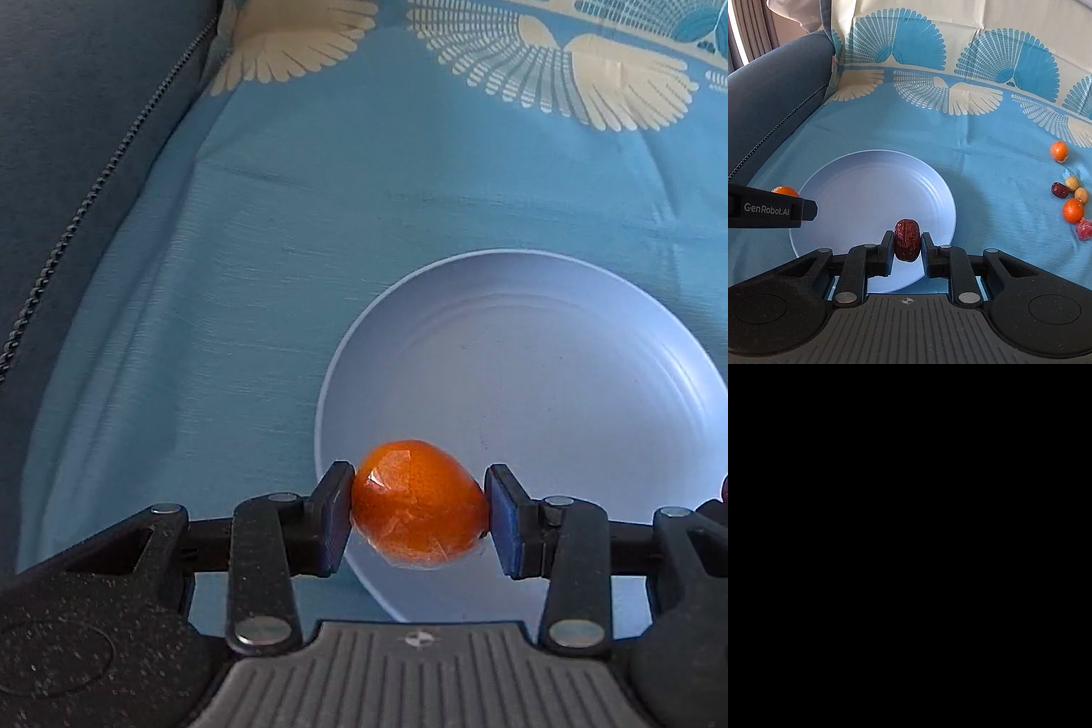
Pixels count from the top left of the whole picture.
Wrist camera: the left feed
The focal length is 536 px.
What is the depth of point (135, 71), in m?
0.267
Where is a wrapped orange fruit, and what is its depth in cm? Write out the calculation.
Location: (420, 503)
Endpoints: (376, 551), (457, 462)
Apparent size = sqrt((457 - 376)^2 + (551 - 462)^2) = 120 px
Actual size ≈ 3.1 cm
Distance from the camera = focal length * actual size / apparent size = 536 * 3.1 / 120 = 13.8 cm
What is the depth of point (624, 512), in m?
0.214
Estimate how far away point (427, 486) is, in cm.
12.9
